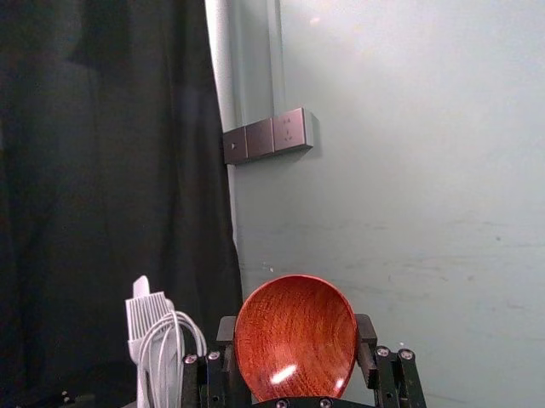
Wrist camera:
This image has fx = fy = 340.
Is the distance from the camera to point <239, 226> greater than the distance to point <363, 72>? yes
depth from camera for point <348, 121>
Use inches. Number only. 28.1
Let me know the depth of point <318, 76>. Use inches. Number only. 29.6
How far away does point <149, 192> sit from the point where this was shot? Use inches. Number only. 31.3
